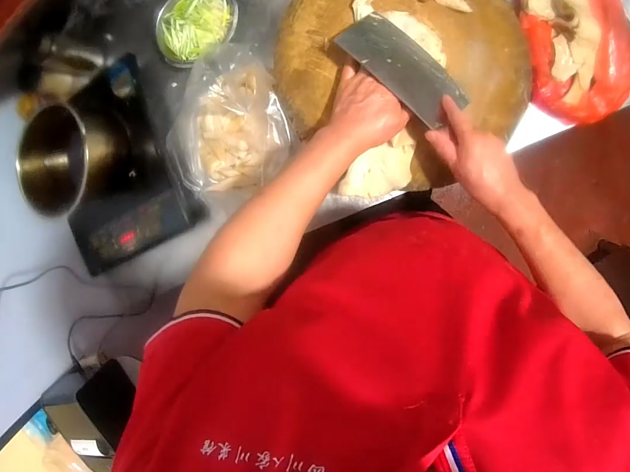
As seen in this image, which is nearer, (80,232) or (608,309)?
(608,309)

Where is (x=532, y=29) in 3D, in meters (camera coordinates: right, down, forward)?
(0.371, -0.363, 0.468)

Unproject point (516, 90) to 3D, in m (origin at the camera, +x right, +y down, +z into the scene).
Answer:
(0.298, -0.219, 0.447)

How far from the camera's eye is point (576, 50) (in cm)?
45.9

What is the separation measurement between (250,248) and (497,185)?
293 millimetres

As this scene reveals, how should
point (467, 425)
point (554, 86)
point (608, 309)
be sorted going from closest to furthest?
point (467, 425)
point (608, 309)
point (554, 86)

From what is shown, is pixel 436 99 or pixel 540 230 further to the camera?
pixel 436 99

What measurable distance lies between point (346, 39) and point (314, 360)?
0.400m

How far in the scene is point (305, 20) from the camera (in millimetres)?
466

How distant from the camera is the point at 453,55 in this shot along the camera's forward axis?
460mm

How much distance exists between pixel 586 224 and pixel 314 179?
5.280 feet

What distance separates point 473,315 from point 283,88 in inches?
15.83

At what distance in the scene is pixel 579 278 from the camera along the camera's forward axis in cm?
32.8

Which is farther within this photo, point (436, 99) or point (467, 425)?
point (436, 99)

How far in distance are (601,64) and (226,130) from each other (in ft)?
2.255

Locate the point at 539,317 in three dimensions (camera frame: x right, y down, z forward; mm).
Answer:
(176, 67, 241)

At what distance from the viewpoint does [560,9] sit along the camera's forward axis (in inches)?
17.50

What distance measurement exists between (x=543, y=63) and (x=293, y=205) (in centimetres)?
50.6

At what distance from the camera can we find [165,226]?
61.8 centimetres

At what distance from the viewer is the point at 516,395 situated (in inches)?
6.91

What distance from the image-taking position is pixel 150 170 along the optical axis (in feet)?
1.932

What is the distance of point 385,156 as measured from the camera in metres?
0.493

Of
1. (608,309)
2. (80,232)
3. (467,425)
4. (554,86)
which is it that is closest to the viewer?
(467,425)
